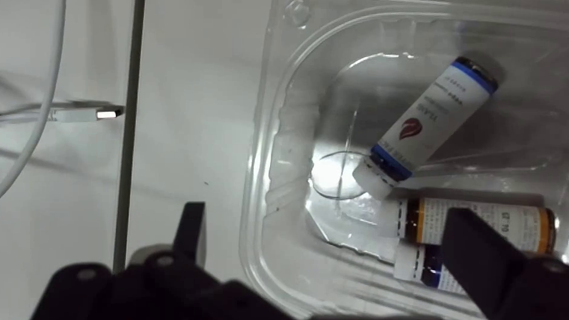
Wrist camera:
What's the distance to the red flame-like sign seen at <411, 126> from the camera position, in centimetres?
21.5 cm

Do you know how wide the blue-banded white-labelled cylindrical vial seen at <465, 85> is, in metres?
0.023 m

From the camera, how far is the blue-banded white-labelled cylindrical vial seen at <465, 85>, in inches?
8.0 in

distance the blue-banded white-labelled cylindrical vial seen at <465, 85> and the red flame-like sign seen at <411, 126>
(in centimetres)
2.9 cm

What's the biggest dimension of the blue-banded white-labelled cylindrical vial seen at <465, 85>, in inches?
3.1 in

